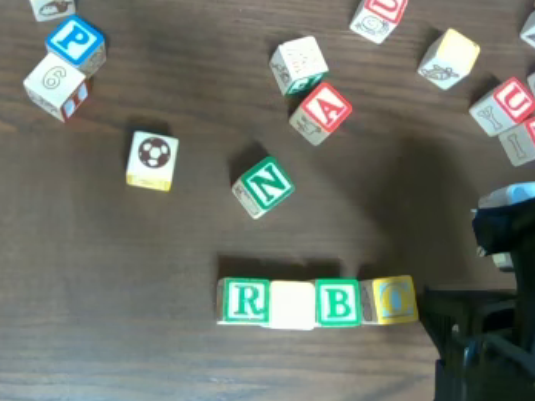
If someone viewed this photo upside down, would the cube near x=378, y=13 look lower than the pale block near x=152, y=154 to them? yes
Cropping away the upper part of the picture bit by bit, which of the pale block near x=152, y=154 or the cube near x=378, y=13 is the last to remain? the pale block
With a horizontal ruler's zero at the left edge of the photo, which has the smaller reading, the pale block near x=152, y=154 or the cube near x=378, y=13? the pale block
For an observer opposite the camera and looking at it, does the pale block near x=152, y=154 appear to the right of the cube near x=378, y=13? yes
